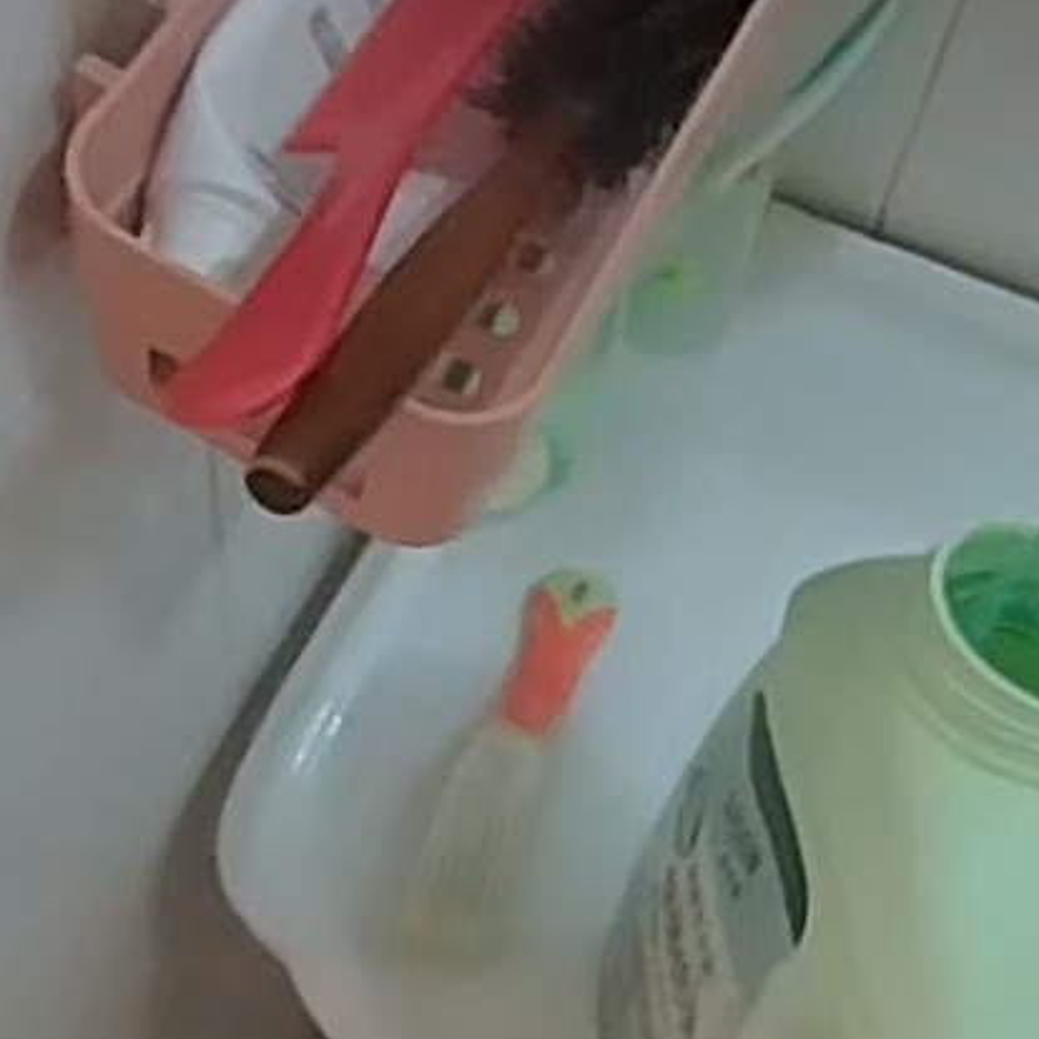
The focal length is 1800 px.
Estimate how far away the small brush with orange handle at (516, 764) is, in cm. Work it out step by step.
Edges: (572, 569), (430, 964)
Physical span ≈ 15.1 cm
Apparent span = √((572 − 430)² + (964 − 569)²) = 420 px
Distance = focal length × physical span ÷ apparent span = 1800 × 15.1 ÷ 420 = 64.7 cm
